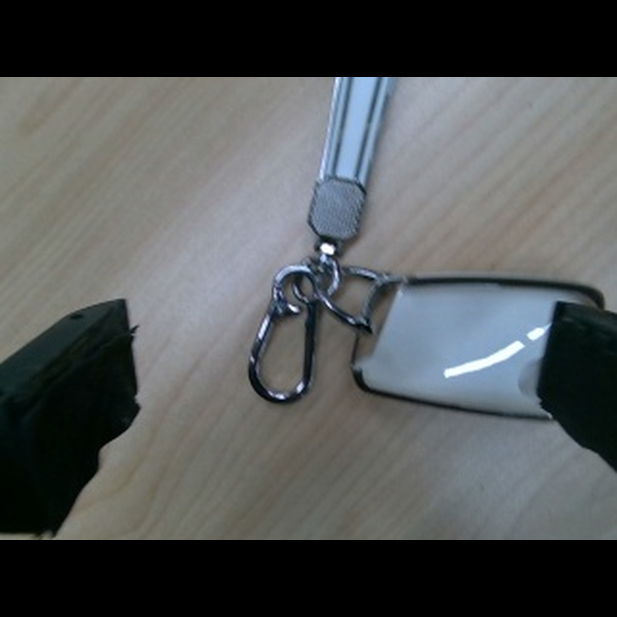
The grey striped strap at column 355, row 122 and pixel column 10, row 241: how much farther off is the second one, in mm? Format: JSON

{"estimate_mm": 29}

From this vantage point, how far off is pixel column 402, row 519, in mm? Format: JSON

{"estimate_mm": 139}

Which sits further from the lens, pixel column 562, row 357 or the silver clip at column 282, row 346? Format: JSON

{"estimate": "silver clip at column 282, row 346"}

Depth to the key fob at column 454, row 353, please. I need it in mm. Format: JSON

{"estimate_mm": 121}

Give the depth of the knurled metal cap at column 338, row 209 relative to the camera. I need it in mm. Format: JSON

{"estimate_mm": 127}

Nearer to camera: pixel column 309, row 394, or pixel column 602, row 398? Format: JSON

{"estimate": "pixel column 602, row 398"}

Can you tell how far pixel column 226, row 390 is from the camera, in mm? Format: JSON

{"estimate_mm": 144}

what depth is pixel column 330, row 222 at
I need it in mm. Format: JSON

{"estimate_mm": 128}

